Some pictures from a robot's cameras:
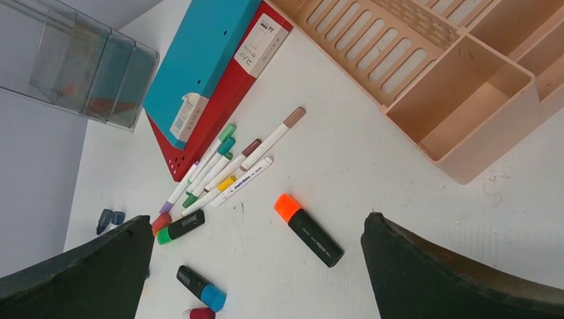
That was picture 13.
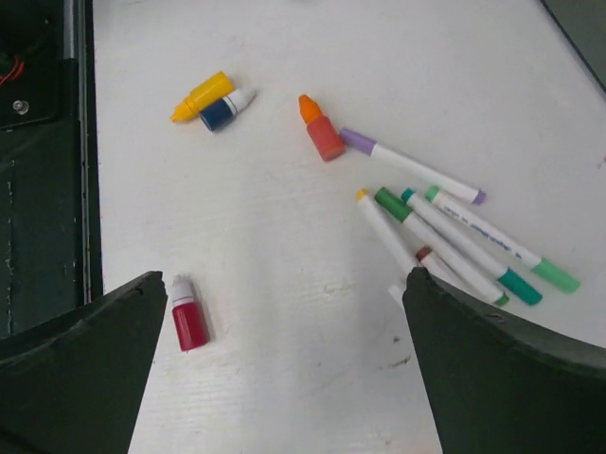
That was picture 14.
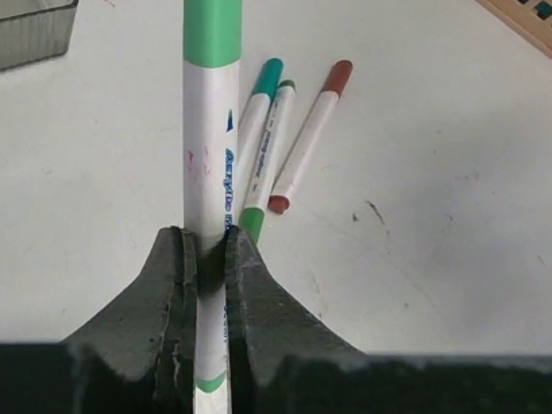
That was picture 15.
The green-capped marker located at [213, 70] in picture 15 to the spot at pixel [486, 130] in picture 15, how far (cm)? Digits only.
36.6

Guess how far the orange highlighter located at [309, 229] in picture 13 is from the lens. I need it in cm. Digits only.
41.0

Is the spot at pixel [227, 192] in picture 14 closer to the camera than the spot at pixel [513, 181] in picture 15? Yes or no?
yes

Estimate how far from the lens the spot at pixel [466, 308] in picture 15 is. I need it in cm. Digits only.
38.6

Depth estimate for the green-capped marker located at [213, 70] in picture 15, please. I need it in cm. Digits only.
11.6

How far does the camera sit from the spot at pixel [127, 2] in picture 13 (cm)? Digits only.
83.7

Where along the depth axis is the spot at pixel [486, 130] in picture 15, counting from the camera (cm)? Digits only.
44.1

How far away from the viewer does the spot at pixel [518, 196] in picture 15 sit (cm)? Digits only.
43.1

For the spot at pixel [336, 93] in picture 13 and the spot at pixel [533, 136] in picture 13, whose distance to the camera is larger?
spot at pixel [336, 93] in picture 13

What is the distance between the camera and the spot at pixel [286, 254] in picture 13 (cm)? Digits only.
43.9

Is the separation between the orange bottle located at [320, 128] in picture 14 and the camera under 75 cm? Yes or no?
yes

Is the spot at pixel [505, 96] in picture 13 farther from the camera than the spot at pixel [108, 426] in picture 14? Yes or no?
yes

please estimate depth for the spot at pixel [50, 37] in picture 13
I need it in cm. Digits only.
60.6

